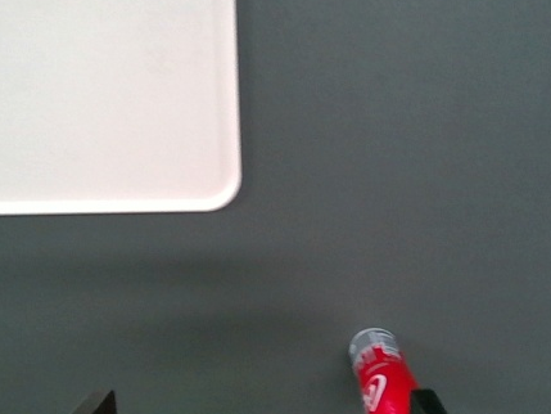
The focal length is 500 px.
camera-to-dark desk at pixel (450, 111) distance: 0.457 m
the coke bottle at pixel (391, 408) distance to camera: 0.384 m
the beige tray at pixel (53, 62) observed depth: 0.433 m
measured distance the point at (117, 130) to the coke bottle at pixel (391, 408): 0.333 m
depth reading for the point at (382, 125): 0.458 m
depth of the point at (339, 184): 0.470 m
